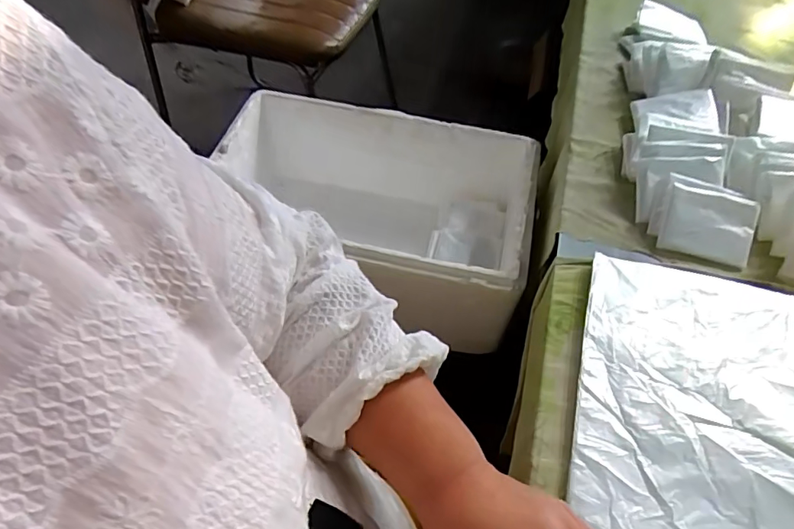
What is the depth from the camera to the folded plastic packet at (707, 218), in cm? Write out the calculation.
Opposite edges: (661, 210), (754, 235)
True size across the view ≈ 9.5 cm
Size in the image = √((754 - 661)² + (235 - 210)²) = 96 px
Focal length ≈ 500 px
Distance from the camera = focal length × true size / size in the image = 500 × 9.5 / 96 = 49.5 cm
